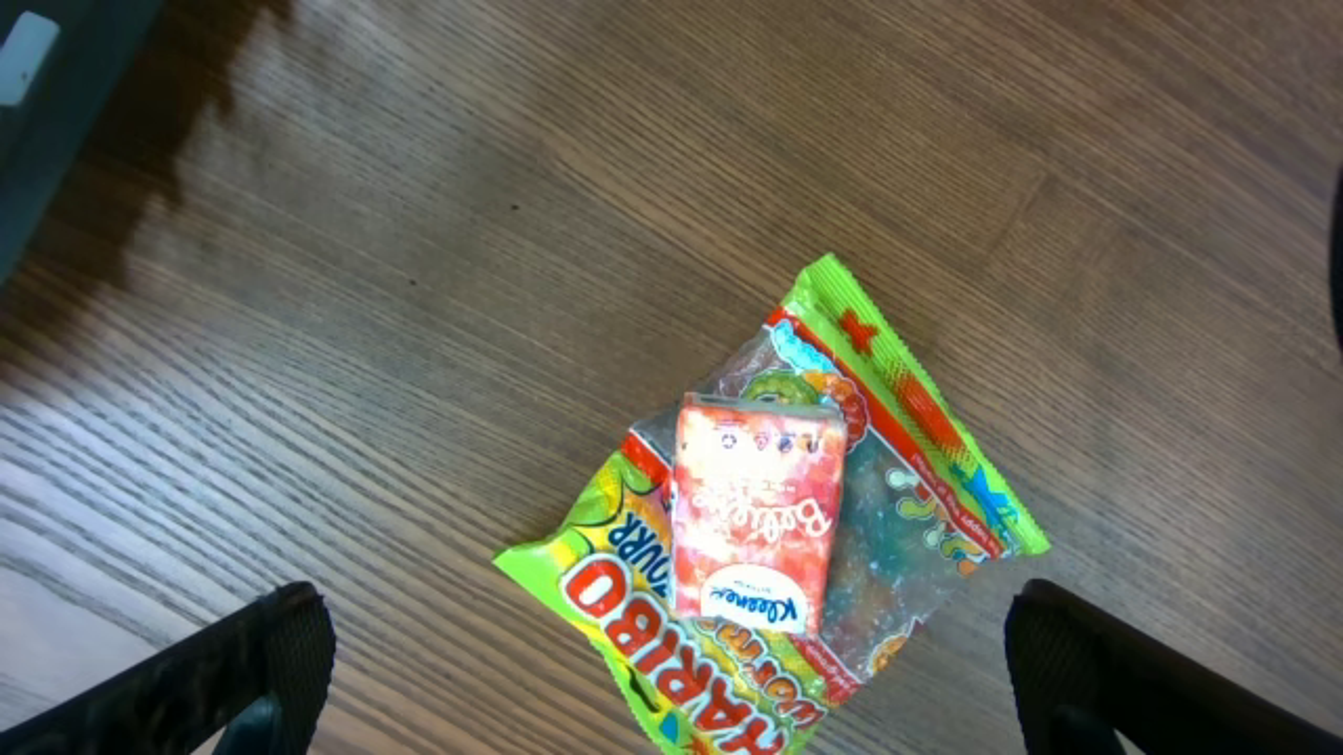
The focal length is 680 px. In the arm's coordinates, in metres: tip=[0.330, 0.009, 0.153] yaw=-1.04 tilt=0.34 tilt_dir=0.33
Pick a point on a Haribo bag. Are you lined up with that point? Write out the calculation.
Haribo bag: at (729, 688)
Going straight down, the gripper lands at: (640, 412)
Gap right in the image ≈ 0.033 m
Gap up in the image ≈ -0.098 m
Image right, in the arm's axes = (cos(yaw), sin(yaw)) = (cos(-1.04), sin(-1.04)) = (0.506, -0.862)
Image up, in the arm's axes = (-sin(yaw), cos(yaw)) = (0.862, 0.506)
Move = gap right × image right + gap up × image up = 0.033 × (0.506, -0.862) + (-0.098) × (0.862, 0.506) = (-0.068, -0.078) m
Goal = tip + move = (0.330, 0.009) + (-0.068, -0.078) = (0.262, -0.069) m
Length of the move = √((-0.068)² + (-0.078)²) = 0.103 m
Lined up (within 0.02 m)? 0.103 ≥ 0.02, so no
